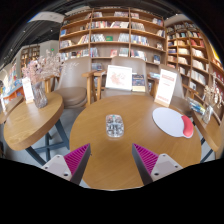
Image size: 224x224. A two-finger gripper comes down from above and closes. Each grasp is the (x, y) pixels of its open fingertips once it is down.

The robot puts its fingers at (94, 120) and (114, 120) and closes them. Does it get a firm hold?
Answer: No

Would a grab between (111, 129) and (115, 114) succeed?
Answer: No

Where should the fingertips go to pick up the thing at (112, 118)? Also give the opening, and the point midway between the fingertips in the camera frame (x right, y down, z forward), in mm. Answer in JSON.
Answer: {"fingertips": [[103, 125], [125, 125]], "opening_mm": 80, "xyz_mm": [8, 50, 318]}

